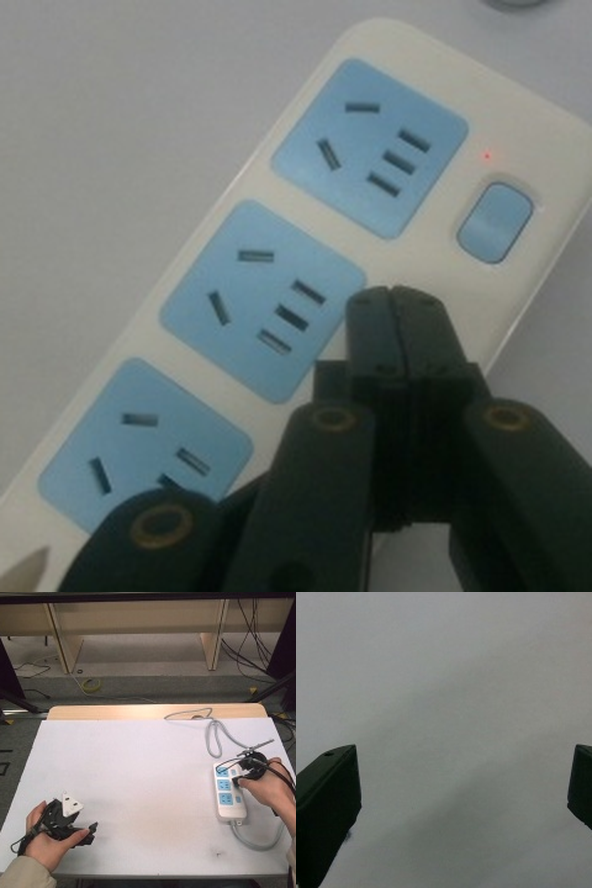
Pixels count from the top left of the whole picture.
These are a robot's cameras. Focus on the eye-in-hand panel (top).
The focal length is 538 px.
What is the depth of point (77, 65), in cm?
16.2
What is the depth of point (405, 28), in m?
0.13
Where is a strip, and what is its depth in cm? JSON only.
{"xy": [227, 306], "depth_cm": 11.5}
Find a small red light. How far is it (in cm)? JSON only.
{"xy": [487, 156], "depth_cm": 11.9}
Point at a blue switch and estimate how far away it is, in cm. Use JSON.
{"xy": [494, 220], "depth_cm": 11.6}
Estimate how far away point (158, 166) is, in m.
0.15
